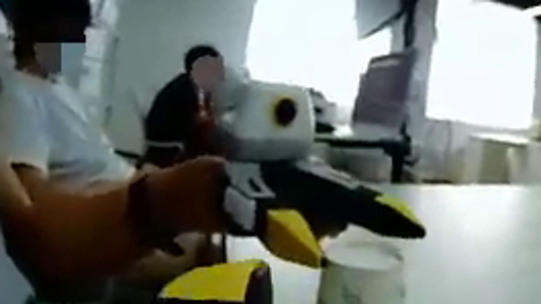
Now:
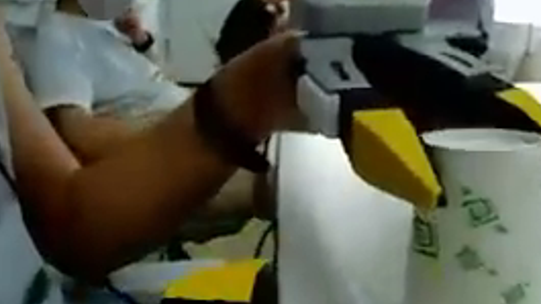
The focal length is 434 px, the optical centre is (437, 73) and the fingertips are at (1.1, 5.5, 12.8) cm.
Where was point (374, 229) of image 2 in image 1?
[290, 296]
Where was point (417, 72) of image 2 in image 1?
[310, 186]
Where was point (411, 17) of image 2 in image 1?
[301, 149]
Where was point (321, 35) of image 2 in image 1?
[238, 160]
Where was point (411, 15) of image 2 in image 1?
[302, 148]
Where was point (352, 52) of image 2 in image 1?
[260, 173]
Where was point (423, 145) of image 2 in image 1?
[317, 245]
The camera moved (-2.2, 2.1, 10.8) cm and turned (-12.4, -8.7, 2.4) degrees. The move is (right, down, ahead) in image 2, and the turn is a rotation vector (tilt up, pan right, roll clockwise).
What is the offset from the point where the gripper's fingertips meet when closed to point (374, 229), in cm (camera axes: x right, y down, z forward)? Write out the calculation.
Same point in image 1: (290, 296)
Lens distortion: too large to triangulate
Depth by eye: about 28.6 cm
Right of the camera: about -4.4 cm
Down from the camera: about 10.9 cm
From the fingertips = (right, down, depth) - fingertips = (-4.4, 10.9, 28.6) - (1.1, 5.5, 12.8) = (-5.5, 5.4, 15.8) cm
Between the fingers? no
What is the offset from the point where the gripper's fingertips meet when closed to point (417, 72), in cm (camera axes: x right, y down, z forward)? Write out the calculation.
Same point in image 1: (310, 186)
Lens distortion: too large to triangulate
Depth by eye: about 23.9 cm
Right of the camera = (x - centre x) * depth / focal length = (417 - 437) * 23.9 / 434 = -1.1 cm
Down from the camera = (y - centre y) * depth / focal length = (72 - 73) * 23.9 / 434 = -0.1 cm
From the fingertips = (right, down, depth) - fingertips = (-1.1, -0.1, 23.9) - (1.1, 5.5, 12.8) = (-2.2, -5.6, 11.1) cm
Between the fingers? no
